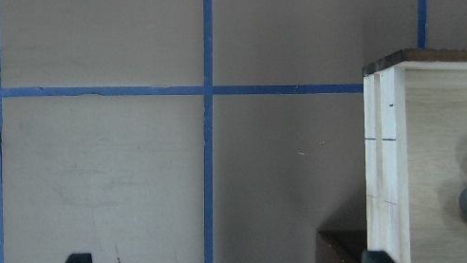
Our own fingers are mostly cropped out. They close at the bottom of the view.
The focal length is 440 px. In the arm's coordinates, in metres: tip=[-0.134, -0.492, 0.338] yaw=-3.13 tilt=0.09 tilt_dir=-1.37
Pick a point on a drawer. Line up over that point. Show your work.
Drawer: at (417, 159)
Going straight down, the gripper lands at: (207, 150)
Offset right in the picture ≈ 0.181 m
Offset up in the picture ≈ 0.004 m
Picture right, in the arm's axes = (cos(yaw), sin(yaw)) = (cos(-3.13), sin(-3.13)) = (-1.000, -0.012)
Picture up, in the arm's axes = (-sin(yaw), cos(yaw)) = (0.012, -1.000)
Move = offset right × picture right + offset up × picture up = 0.181 × (-1.000, -0.012) + 0.004 × (0.012, -1.000) = (-0.181, -0.006) m
Goal = tip + move = (-0.134, -0.492) + (-0.181, -0.006) = (-0.315, -0.498) m
Distance to move = √((-0.181)² + (-0.006)²) = 0.181 m
Lined up to begin with (within 0.02 m)? 0.181 ≥ 0.02, so no
